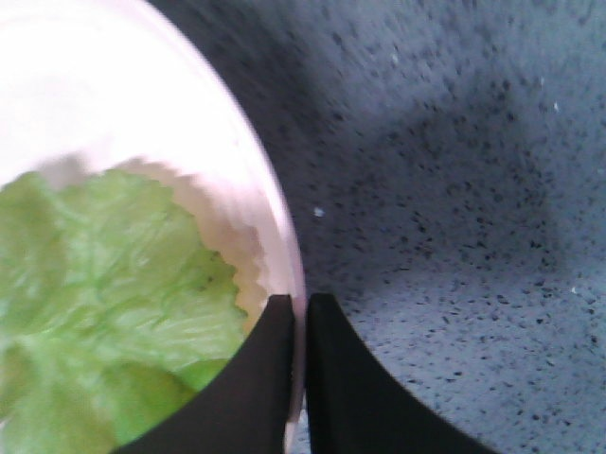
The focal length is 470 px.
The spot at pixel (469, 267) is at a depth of 0.168 m.
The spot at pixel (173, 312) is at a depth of 0.151 m.
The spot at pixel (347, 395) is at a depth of 0.073 m.
